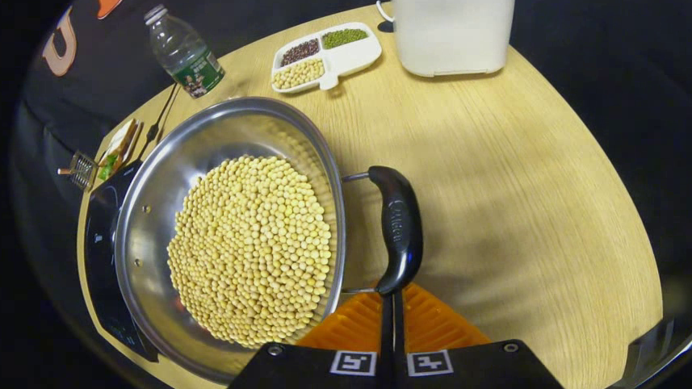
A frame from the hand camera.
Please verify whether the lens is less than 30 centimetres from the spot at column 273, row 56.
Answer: no
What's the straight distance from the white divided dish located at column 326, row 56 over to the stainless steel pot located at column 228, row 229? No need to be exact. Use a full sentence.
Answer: The distance separating the white divided dish located at column 326, row 56 and the stainless steel pot located at column 228, row 229 is roughly 28 centimetres.
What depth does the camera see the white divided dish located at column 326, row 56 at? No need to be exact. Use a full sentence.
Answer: In this image, the depth of the white divided dish located at column 326, row 56 is roughly 31 centimetres.
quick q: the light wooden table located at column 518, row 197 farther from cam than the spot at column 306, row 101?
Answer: no
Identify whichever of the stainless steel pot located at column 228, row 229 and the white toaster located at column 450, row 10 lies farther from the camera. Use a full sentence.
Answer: In terms of distance to the camera, between the stainless steel pot located at column 228, row 229 and the white toaster located at column 450, row 10 the larger belongs to the stainless steel pot.
